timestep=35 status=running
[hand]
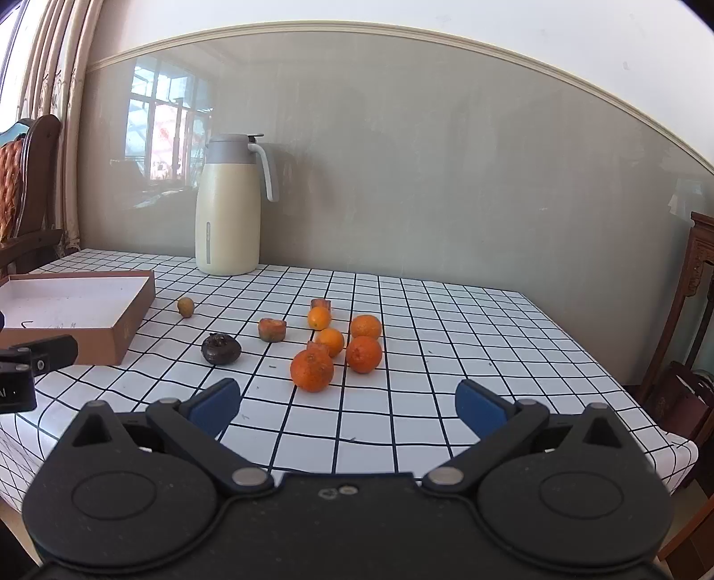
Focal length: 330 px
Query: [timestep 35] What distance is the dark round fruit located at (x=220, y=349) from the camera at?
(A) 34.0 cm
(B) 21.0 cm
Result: (A) 34.0 cm
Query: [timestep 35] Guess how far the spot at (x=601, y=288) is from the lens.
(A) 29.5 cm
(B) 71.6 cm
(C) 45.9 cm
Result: (B) 71.6 cm
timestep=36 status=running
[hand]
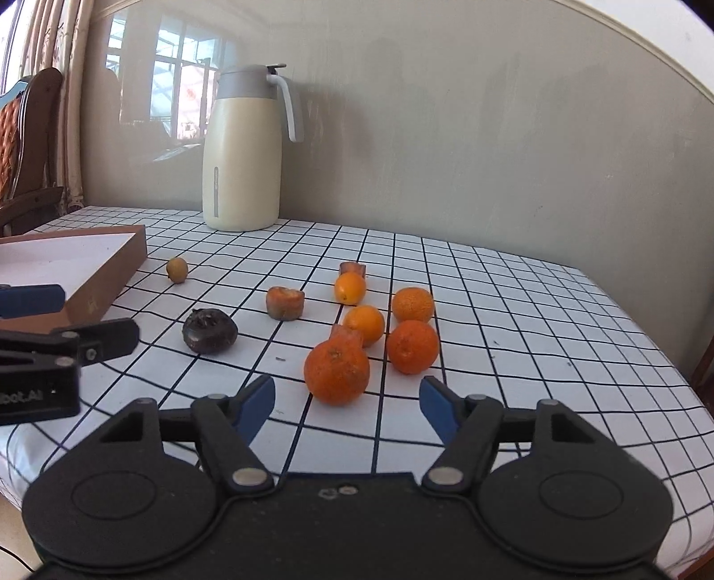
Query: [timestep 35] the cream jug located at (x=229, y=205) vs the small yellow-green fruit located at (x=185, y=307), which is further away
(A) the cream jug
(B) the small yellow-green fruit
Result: (A) the cream jug
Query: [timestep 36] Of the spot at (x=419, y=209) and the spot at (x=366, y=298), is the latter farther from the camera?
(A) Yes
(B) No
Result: (B) No
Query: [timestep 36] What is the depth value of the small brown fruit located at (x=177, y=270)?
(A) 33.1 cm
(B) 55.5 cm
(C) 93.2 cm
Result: (A) 33.1 cm
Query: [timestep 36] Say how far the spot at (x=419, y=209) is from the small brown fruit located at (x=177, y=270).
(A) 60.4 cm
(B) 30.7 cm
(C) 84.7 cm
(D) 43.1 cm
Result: (D) 43.1 cm
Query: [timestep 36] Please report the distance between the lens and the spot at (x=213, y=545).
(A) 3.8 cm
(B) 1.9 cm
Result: (A) 3.8 cm
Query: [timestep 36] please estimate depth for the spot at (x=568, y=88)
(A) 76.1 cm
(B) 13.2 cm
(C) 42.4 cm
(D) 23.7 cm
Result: (C) 42.4 cm
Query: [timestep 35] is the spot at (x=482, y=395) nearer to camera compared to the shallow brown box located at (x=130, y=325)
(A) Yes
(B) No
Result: (A) Yes
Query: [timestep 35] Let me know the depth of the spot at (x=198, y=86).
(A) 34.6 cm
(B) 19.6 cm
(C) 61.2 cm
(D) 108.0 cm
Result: (C) 61.2 cm
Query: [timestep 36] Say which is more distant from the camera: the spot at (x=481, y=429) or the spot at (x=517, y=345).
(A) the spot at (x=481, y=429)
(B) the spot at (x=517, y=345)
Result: (B) the spot at (x=517, y=345)
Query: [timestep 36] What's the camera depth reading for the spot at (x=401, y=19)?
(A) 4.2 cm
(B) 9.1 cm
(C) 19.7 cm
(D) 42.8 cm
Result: (D) 42.8 cm
